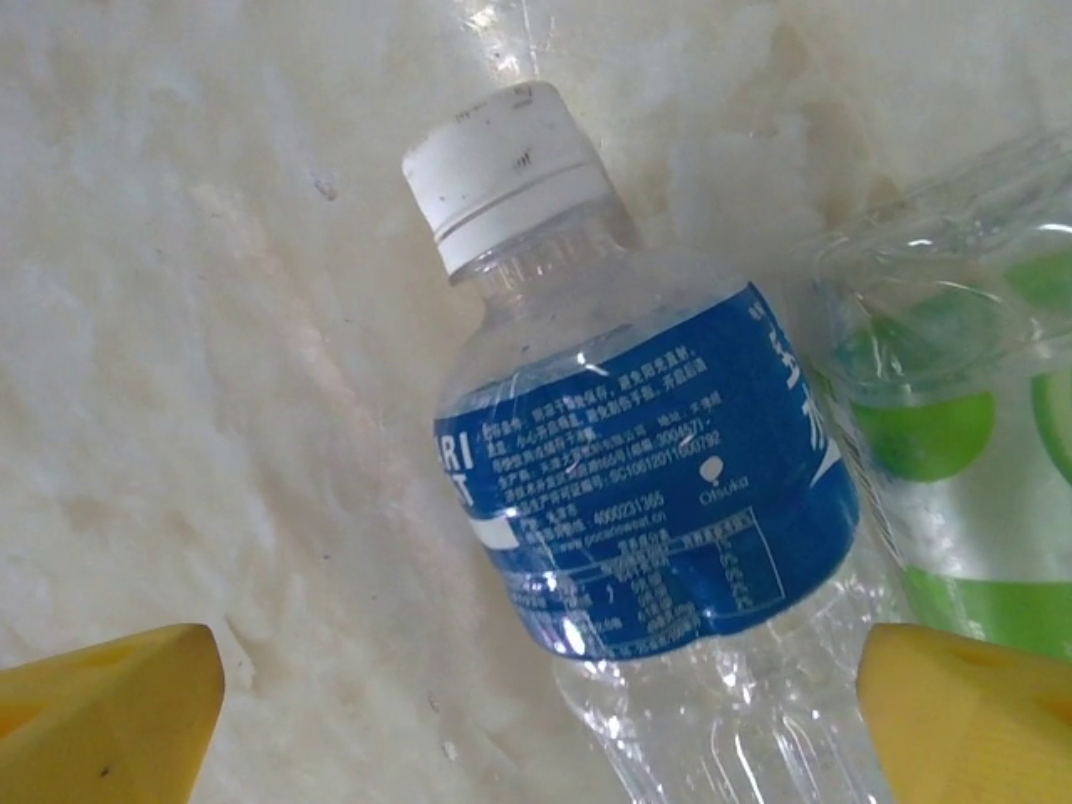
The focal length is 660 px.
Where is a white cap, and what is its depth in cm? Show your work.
Location: (505, 168)
Endpoints: (421, 208), (580, 130)
Size in the image = √((580 - 421)² + (208 - 130)²) = 177 px
True size ≈ 2.9 cm
Depth = focal length × true size / size in the image = 660 × 2.9 / 177 = 10.8 cm
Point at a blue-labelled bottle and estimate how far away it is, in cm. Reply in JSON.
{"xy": [654, 486], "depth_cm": 9.3}
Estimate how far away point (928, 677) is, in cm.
8.0
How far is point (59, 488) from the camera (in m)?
0.18
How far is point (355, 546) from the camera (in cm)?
17.3
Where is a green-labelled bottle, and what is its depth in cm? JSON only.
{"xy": [955, 421], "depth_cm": 9.4}
